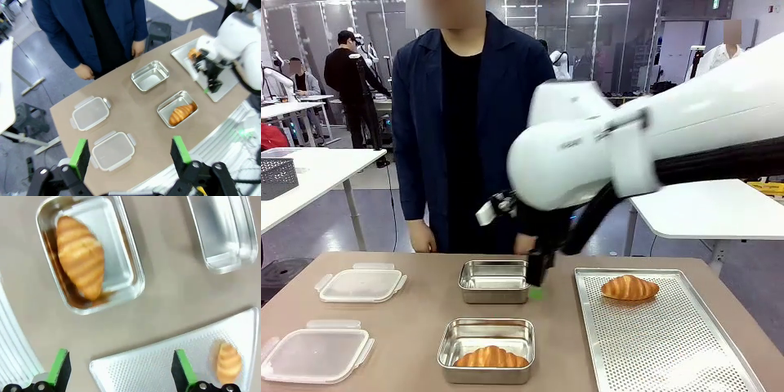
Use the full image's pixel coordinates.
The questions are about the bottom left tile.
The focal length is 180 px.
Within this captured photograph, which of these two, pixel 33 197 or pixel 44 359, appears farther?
pixel 44 359

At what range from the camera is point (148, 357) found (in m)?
0.368

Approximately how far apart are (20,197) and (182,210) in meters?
0.299

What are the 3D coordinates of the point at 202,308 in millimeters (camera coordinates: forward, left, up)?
(352, -146, -27)

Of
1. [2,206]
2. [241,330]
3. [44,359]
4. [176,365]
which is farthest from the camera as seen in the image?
[241,330]

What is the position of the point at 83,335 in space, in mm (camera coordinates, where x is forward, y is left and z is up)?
(343, 92, -82)

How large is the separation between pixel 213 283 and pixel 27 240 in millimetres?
364

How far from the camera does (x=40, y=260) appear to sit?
298mm

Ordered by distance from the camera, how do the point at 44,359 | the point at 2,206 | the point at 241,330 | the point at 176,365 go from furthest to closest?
the point at 241,330 > the point at 44,359 > the point at 2,206 > the point at 176,365

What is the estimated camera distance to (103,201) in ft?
0.911

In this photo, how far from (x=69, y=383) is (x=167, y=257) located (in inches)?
13.63

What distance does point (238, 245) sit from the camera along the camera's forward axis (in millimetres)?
310

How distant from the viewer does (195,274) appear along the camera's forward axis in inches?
13.08

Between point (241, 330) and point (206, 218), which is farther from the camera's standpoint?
point (241, 330)

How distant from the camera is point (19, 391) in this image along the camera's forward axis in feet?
0.248

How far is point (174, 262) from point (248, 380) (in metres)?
0.434

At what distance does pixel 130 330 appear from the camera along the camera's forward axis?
0.348 m

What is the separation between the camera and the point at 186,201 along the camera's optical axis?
293mm

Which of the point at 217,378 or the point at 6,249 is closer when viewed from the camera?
the point at 6,249

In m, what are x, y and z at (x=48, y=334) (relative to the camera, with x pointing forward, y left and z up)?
(0.334, 0.164, -0.080)

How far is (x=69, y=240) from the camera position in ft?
0.836

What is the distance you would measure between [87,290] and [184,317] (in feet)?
0.642

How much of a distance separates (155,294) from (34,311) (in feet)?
0.778
